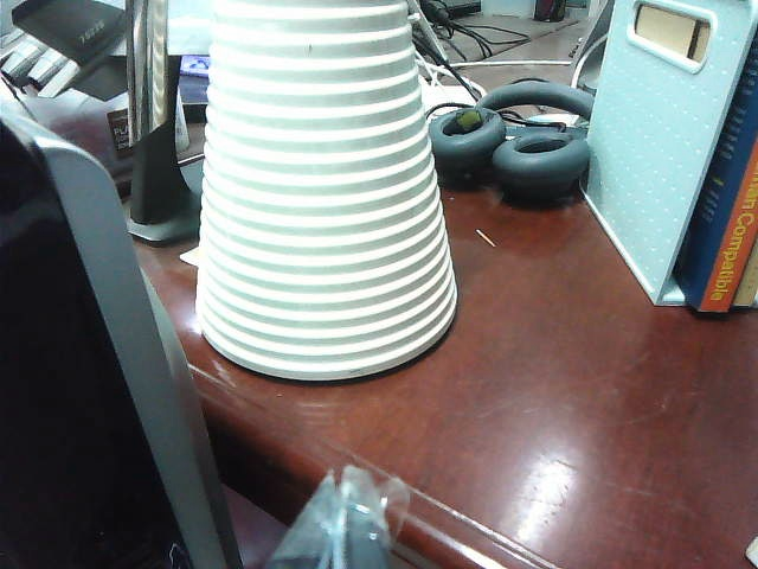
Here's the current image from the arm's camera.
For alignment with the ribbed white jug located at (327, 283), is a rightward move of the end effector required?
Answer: No.
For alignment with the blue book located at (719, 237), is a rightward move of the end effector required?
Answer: Yes.
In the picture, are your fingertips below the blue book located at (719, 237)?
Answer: Yes.
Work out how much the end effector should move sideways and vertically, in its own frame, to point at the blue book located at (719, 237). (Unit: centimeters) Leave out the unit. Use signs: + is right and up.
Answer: 20.2, -5.0
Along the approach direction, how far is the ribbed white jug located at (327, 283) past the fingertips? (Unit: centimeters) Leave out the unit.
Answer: 17.6
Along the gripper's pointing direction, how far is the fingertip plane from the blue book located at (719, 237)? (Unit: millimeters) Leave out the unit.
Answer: 230
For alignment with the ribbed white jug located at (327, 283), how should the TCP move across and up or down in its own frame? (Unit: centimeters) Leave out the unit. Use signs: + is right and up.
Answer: -2.4, -5.3
